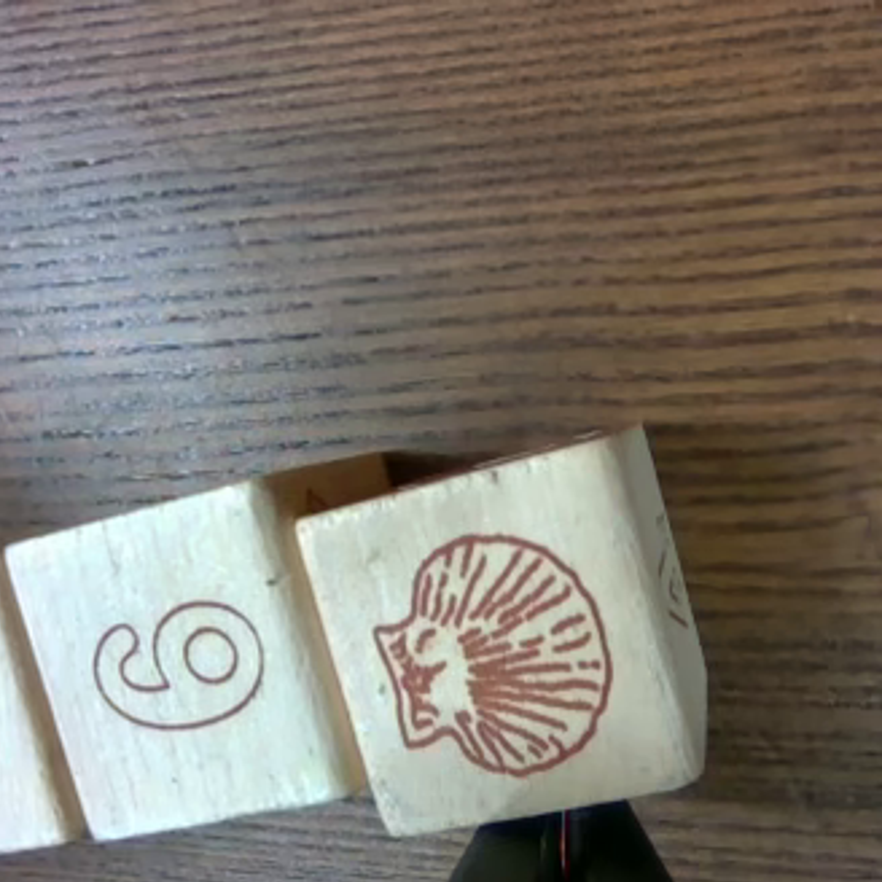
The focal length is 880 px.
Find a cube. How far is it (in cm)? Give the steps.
Location: (506, 619)
Edge pixels: (469, 475), (556, 808)
Size in pixels = sqrt((556 - 469)^2 + (808 - 475)^2) = 344 px
Real size ≈ 2.9 cm
Depth = focal length * real size / size in pixels = 880 * 2.9 / 344 = 7.4 cm
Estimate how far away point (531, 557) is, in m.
0.070
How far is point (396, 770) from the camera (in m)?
0.075
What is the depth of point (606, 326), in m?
0.099
